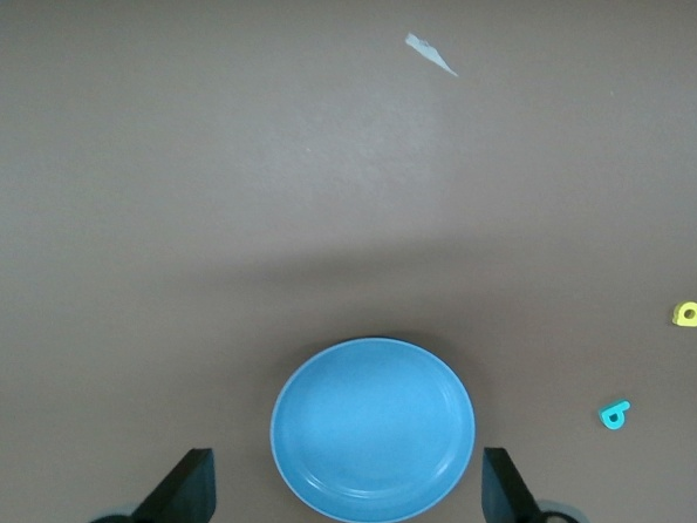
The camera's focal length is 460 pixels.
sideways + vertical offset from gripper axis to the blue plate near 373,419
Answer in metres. 0.004 m right, 0.096 m down.
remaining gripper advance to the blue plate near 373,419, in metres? 0.284 m.
